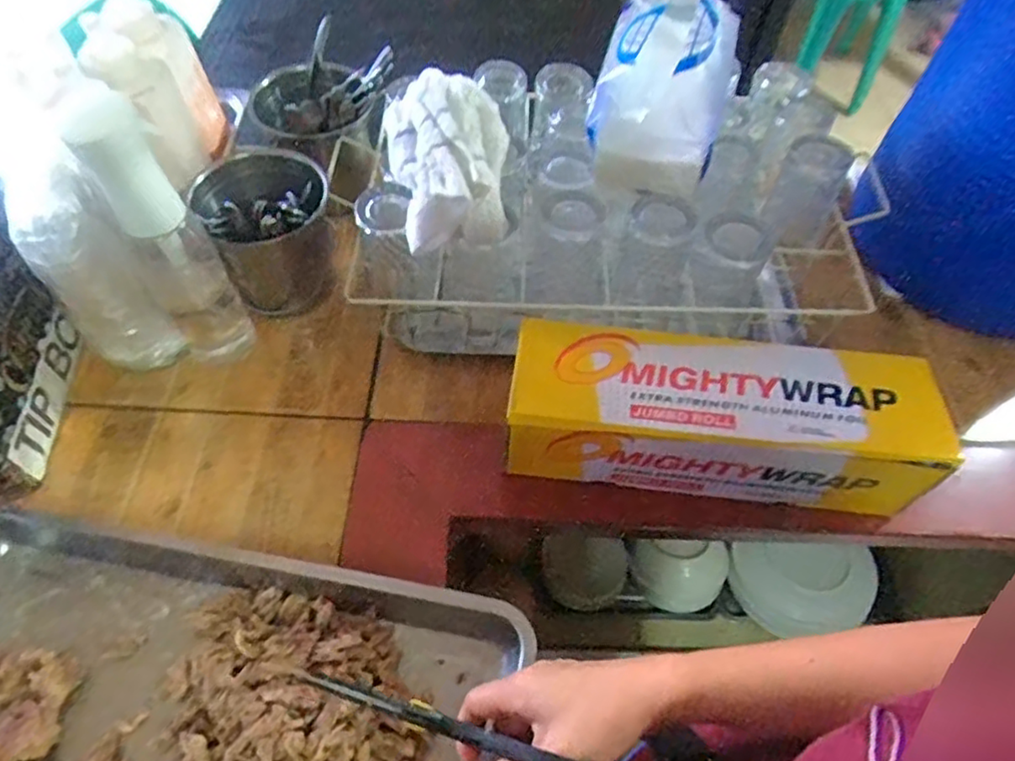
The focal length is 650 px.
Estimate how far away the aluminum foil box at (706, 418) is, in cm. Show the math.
Edges: (507, 398), (959, 444)
True size ≈ 41.7 cm
Apparent size = sqrt((959 - 507)^2 + (444 - 398)^2) = 454 px
Distance from the camera = focal length * true size / apparent size = 650 * 41.7 / 454 = 59.7 cm
